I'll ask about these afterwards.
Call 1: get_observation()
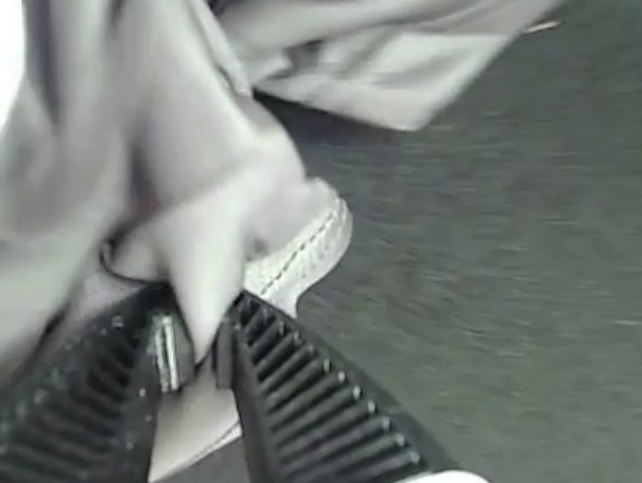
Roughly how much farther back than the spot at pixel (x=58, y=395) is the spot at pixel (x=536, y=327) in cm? Approximately 8.7 centimeters
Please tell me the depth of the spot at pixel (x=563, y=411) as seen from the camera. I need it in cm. Approximately 21.9 centimeters
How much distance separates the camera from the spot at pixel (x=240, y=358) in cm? Approximately 12.6 centimeters
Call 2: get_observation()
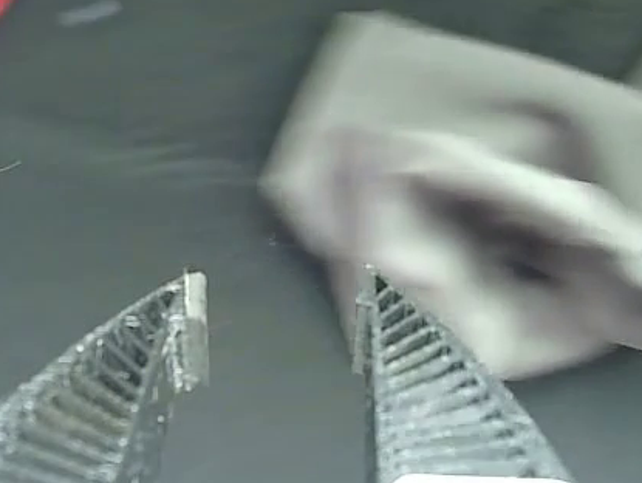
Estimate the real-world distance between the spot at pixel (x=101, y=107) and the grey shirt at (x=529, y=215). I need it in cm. Approximately 17.8 centimeters
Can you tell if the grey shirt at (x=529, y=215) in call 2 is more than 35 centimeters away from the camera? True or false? False
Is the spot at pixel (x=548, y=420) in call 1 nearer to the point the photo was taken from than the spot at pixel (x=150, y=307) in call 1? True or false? False
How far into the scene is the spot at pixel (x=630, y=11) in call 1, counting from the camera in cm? Approximately 15.1 centimeters
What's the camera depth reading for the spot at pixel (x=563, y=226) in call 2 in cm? Approximately 27.5 centimeters
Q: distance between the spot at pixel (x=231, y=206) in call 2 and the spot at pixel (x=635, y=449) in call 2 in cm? Approximately 19.0 centimeters
